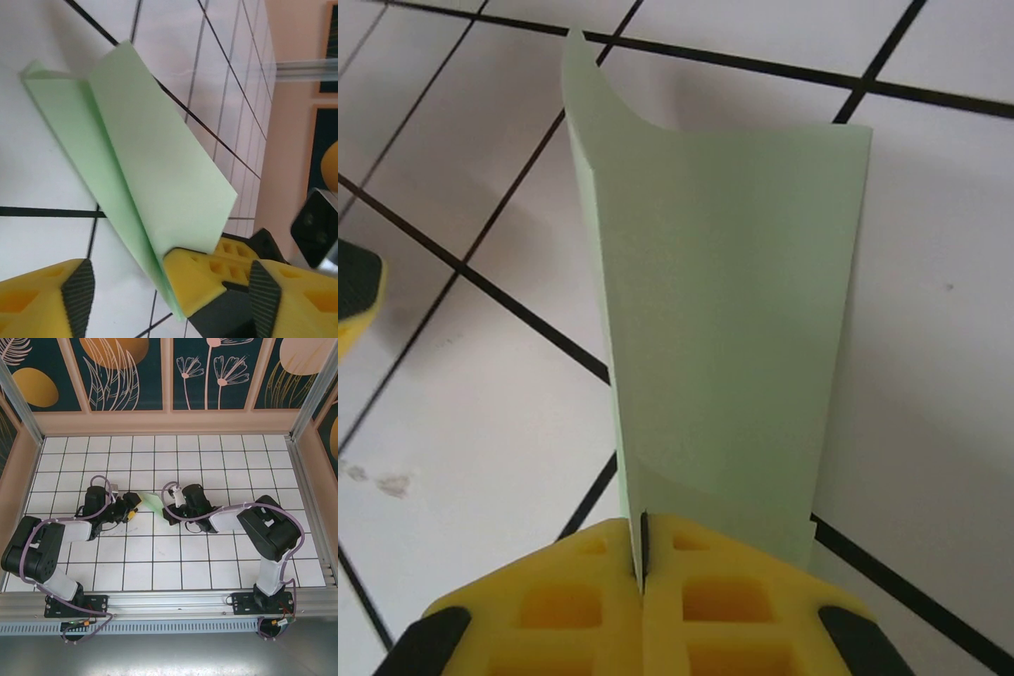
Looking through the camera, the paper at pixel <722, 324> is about 13.8 cm away.
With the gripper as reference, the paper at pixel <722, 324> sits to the right.
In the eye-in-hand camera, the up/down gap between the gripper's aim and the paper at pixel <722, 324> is 1.5 cm up.
